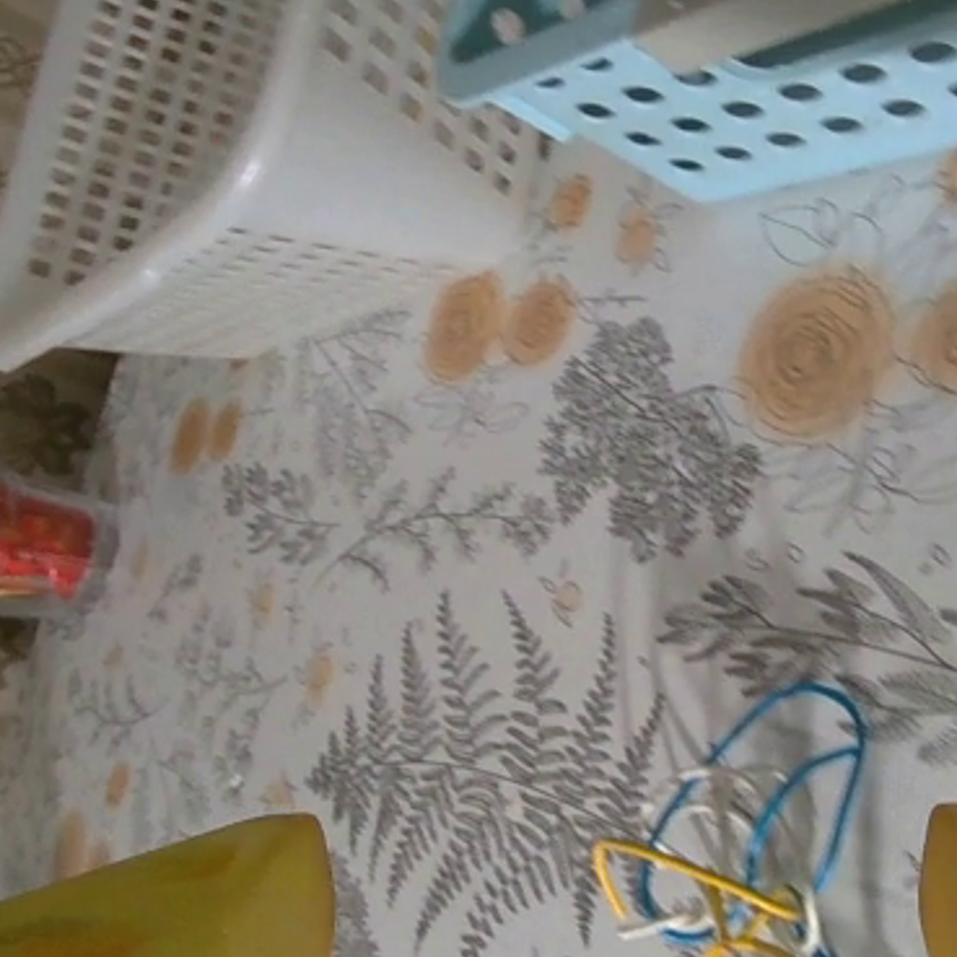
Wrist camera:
If the camera had to face the white basket at (247, 167) squarely, which way would it rotate, right or left?
(1) right
(2) left
=> 2
Starting at the middle of the photo, does the path to the white basket at (247, 167) head towards or away from the left border?
(1) towards
(2) away from
=> 1
